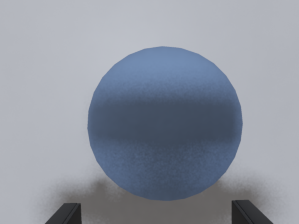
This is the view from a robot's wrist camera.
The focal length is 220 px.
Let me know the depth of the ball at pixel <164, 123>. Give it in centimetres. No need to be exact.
7 cm

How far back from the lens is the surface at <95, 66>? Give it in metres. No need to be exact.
0.13 m

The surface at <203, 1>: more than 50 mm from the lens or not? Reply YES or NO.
YES

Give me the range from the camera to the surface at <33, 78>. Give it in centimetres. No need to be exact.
13 cm

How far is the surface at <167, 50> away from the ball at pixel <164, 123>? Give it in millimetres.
30 mm

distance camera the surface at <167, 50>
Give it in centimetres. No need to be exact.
8 cm

